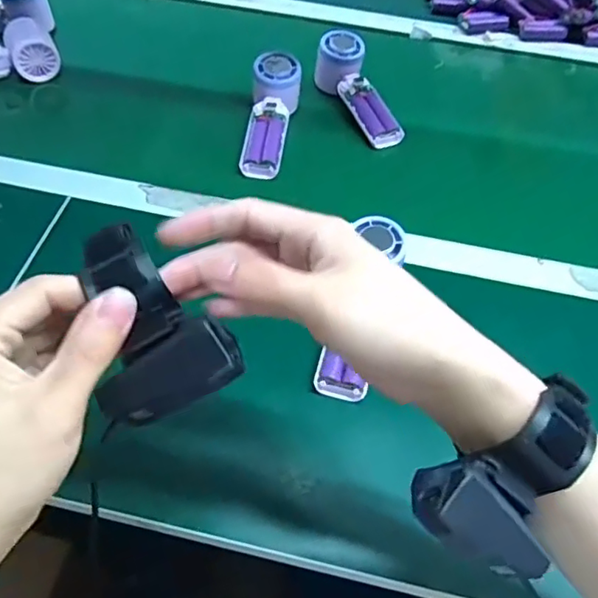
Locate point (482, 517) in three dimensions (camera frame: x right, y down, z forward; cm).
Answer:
(8.2, 9.9, 25.6)

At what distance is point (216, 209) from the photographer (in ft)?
0.96

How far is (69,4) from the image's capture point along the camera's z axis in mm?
851

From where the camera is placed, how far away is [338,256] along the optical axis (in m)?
0.27

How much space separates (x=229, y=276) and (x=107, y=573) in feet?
2.35

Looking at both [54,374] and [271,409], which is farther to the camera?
[271,409]

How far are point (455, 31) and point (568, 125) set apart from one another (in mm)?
493

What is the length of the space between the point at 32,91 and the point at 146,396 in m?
0.60

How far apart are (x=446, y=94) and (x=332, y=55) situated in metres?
0.81

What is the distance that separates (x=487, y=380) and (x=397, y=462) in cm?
20.7

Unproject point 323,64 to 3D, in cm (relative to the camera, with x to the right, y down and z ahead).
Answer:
(2.9, -28.6, 72.4)

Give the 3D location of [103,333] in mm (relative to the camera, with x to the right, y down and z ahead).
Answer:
(-89, 16, 260)

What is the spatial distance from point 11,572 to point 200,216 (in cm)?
68.3

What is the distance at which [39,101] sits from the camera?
28.17 inches

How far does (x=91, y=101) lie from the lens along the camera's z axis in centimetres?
70.5

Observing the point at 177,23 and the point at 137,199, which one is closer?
the point at 137,199

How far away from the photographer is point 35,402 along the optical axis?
0.24 m

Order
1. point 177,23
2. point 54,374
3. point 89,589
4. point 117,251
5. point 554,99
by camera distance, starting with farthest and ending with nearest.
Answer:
1. point 554,99
2. point 177,23
3. point 89,589
4. point 117,251
5. point 54,374

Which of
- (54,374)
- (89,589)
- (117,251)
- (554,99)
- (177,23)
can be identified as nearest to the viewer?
(54,374)

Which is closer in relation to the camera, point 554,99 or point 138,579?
point 138,579

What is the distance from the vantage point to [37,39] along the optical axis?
2.273 feet

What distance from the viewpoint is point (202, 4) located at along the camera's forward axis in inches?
33.63

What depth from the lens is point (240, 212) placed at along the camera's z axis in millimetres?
291
